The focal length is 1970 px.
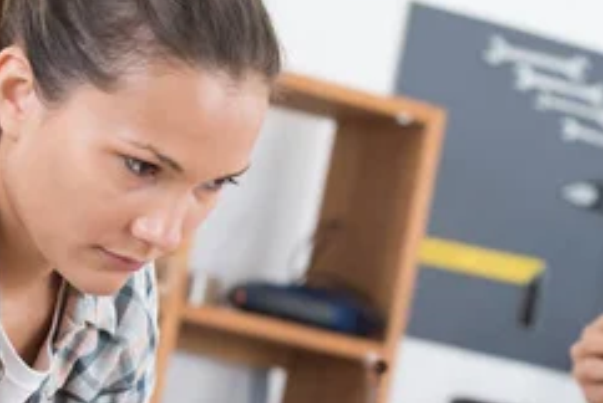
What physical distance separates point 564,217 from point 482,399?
1.57ft

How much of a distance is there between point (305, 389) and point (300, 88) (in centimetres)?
73

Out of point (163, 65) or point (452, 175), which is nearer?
point (163, 65)

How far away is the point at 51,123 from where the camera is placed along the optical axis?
1674 mm

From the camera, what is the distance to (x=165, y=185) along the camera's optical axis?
1632mm

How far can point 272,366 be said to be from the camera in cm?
446

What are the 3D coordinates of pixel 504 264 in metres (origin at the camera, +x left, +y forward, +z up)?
(-0.48, 4.62, -0.15)

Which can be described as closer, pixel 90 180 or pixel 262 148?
pixel 90 180

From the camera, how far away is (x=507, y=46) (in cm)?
467

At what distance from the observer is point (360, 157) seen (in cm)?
447

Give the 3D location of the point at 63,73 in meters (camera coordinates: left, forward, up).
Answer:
(0.20, 1.68, 0.11)

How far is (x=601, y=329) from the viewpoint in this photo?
106 inches

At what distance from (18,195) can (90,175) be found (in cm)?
9

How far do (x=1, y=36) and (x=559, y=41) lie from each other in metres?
3.06

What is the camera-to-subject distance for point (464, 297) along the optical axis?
459 cm

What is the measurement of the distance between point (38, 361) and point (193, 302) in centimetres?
231

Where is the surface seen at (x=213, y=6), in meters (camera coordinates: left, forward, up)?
(0.07, 1.68, 0.17)

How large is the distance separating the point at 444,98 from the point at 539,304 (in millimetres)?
538

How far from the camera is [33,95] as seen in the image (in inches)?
67.3

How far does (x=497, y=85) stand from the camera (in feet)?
15.3

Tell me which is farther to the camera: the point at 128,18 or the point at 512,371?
the point at 512,371
